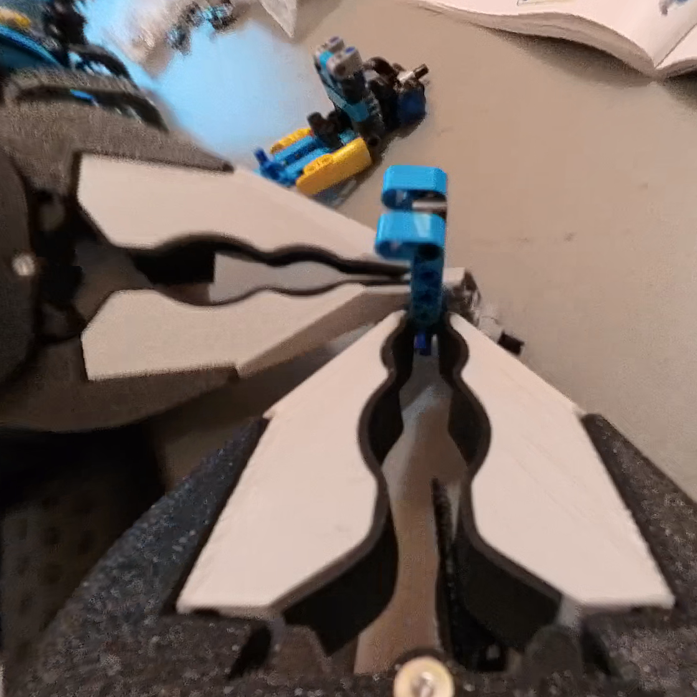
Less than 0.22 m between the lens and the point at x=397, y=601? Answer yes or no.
Yes
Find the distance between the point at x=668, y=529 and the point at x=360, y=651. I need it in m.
Around 0.126 m
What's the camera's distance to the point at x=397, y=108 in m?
Around 0.244 m
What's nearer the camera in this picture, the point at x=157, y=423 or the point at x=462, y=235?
The point at x=462, y=235
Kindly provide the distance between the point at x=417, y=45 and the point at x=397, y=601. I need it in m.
Around 0.270 m
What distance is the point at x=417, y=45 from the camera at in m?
Around 0.272 m
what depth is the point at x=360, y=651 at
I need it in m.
Around 0.160 m
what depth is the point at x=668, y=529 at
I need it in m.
Around 0.064 m
